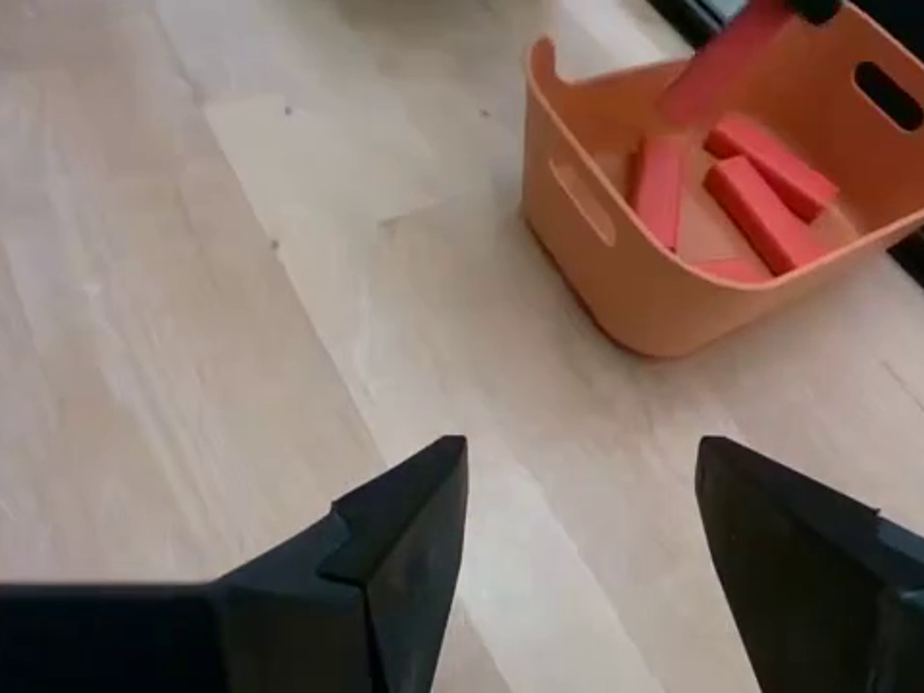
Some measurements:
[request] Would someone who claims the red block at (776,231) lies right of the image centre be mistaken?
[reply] No.
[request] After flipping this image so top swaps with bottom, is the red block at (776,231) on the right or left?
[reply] Right.
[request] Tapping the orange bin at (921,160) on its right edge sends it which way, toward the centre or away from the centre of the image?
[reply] Toward the centre.
